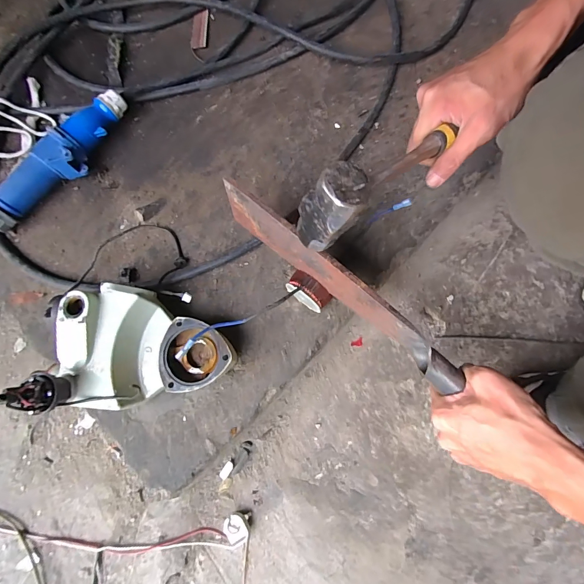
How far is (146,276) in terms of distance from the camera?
46.5 centimetres

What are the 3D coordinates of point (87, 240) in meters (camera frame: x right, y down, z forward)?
(-0.275, -0.069, 0.492)

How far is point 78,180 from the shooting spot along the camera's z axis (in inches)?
20.48

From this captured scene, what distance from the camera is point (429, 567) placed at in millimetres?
386

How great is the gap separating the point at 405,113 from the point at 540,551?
587mm

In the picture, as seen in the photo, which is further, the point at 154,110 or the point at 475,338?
the point at 154,110

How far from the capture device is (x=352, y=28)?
56.7 cm

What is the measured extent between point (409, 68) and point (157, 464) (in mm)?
646

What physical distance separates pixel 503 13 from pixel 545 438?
669 mm

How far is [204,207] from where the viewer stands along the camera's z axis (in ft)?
1.61

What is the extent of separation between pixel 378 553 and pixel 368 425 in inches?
5.43

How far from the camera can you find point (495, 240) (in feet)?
1.63

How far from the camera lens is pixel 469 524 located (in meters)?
0.40

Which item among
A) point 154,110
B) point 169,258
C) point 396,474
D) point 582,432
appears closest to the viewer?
point 582,432

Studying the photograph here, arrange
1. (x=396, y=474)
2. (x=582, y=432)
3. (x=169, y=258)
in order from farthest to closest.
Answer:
(x=169, y=258) → (x=396, y=474) → (x=582, y=432)

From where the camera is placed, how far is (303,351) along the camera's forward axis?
0.42 m

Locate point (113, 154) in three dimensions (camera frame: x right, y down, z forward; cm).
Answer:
(-26.2, -20.4, 53.7)

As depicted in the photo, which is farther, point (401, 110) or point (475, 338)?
point (401, 110)

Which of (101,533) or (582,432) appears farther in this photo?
(101,533)

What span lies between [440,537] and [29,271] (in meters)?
0.60

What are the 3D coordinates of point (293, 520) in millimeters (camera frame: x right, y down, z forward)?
(3, 270, 411)

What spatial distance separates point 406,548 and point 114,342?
403 millimetres

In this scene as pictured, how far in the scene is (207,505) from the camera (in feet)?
1.39
